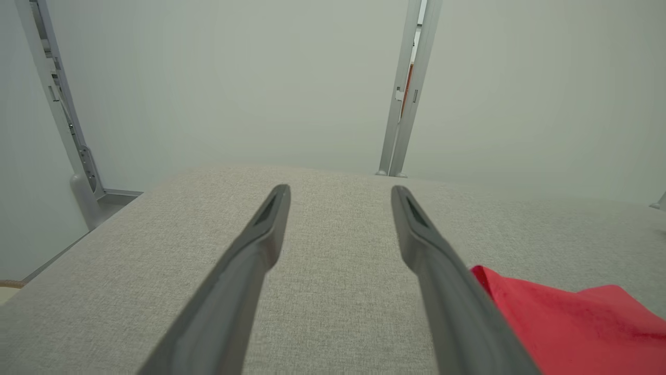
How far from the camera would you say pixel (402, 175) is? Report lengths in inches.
33.0
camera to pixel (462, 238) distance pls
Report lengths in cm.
33.4
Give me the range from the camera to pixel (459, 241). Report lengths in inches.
12.9
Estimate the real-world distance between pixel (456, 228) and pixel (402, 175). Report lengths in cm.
49.7
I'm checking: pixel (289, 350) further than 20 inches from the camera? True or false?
false
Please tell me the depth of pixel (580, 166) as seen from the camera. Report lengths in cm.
80.1
